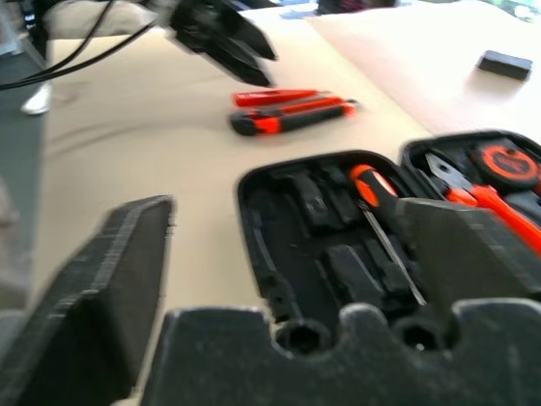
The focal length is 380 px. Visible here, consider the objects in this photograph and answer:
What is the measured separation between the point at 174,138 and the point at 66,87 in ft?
0.521

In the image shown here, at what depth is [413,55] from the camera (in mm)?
498

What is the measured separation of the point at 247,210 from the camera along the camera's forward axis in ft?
0.933

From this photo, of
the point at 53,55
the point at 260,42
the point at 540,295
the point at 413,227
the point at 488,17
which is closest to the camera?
the point at 540,295

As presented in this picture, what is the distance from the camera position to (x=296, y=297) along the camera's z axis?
247 mm

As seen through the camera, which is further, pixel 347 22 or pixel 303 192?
pixel 347 22

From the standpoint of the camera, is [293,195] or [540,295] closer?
[540,295]

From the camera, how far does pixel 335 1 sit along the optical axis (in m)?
0.996

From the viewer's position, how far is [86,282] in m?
0.065

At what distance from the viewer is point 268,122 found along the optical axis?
375mm

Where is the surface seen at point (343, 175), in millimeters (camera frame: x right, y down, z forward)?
(60, -23, 314)

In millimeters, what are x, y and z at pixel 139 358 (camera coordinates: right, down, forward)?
(-26, 31, 76)

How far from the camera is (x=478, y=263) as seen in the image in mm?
72

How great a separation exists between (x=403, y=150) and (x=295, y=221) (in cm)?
12.1

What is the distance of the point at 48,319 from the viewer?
2.37 inches

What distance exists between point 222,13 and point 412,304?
0.275m

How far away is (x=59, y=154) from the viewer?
349mm

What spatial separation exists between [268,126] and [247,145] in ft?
0.095

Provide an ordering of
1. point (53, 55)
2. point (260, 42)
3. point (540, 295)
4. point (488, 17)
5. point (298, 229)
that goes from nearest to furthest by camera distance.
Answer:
point (540, 295)
point (298, 229)
point (260, 42)
point (53, 55)
point (488, 17)

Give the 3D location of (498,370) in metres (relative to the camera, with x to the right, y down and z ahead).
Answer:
(0.028, 0.021, 0.047)

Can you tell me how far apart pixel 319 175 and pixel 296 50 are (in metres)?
0.251

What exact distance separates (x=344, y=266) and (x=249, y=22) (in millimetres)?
243
